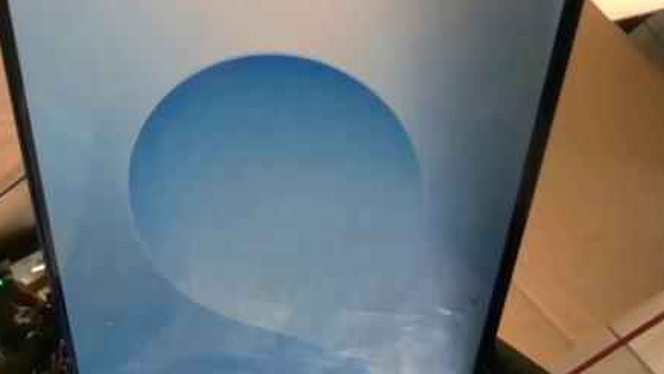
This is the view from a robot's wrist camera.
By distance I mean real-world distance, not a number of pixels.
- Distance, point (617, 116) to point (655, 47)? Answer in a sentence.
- Measured in 3D, the distance from point (617, 116) to point (655, 47) is 0.119 meters.
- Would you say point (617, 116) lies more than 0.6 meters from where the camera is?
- Yes.
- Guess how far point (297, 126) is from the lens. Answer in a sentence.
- From the viewpoint of this photo, point (297, 126) is 0.072 meters away.
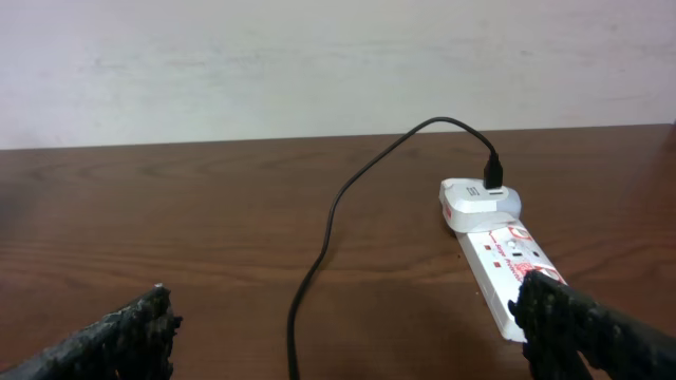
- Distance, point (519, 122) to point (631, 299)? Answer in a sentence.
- Measured in 3D, the distance from point (519, 122) to point (631, 299) is 0.386 meters.
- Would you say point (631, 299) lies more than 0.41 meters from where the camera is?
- No.
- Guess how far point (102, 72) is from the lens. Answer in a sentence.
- From the viewpoint of this photo, point (102, 72) is 0.576 meters away.
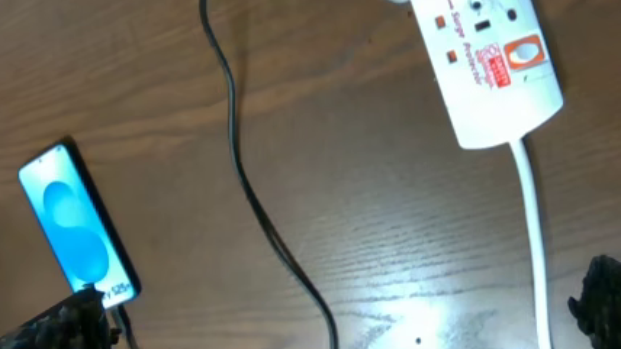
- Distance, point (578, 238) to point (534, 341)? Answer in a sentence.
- Measured in 3D, the distance from point (578, 238) to point (534, 341) is 0.080 meters.
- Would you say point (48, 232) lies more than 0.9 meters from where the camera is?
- No.
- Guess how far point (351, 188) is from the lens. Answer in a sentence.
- From the viewpoint of this photo, point (351, 188) is 0.349 meters away.
